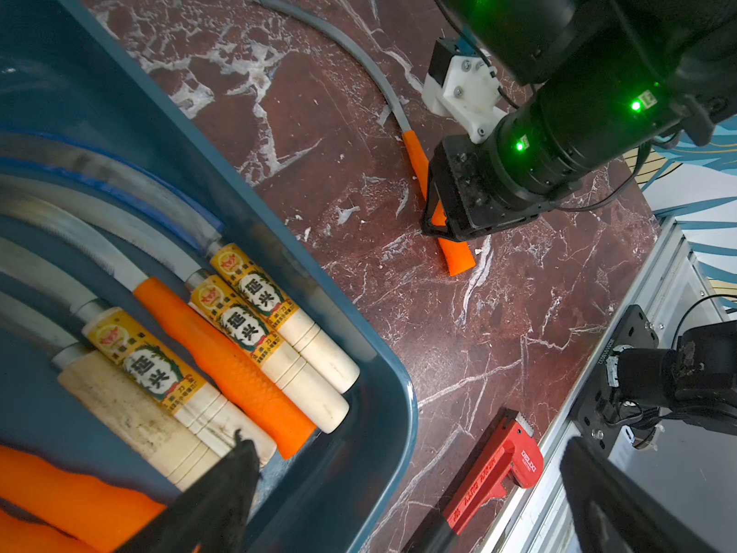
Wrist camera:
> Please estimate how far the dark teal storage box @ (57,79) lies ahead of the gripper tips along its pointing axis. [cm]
about 16 cm
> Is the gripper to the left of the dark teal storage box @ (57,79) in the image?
no
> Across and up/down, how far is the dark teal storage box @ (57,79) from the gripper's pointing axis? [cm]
22 cm left / 10 cm up
